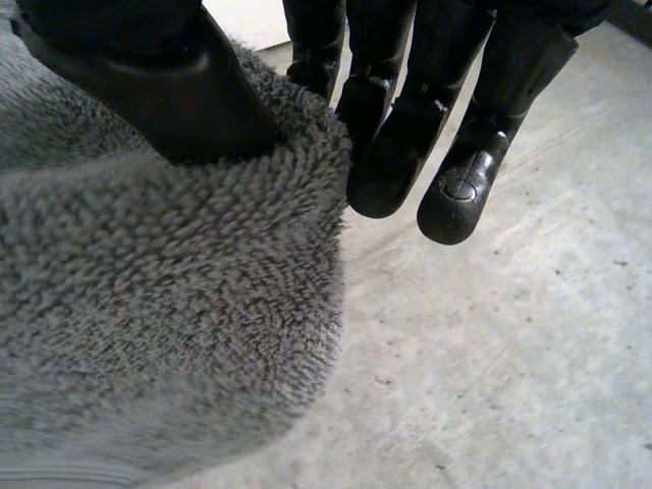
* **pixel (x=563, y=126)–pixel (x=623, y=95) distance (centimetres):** 24.0
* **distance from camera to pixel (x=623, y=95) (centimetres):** 99.7
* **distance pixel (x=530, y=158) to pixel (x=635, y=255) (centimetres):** 27.1
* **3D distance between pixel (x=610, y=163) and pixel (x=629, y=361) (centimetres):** 45.1
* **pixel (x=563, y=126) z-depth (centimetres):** 91.6
